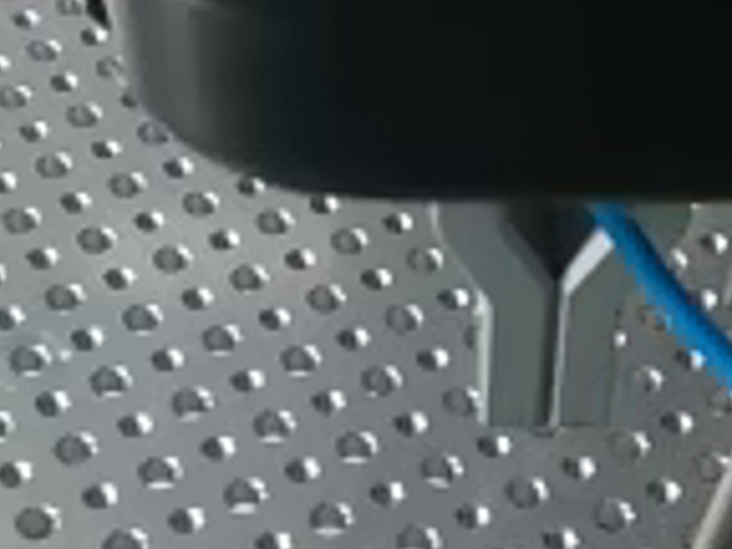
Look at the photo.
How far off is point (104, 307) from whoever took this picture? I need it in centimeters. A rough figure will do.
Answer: 38 centimeters
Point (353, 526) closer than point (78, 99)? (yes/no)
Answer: yes
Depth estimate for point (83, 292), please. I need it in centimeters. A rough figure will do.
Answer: 38 centimeters
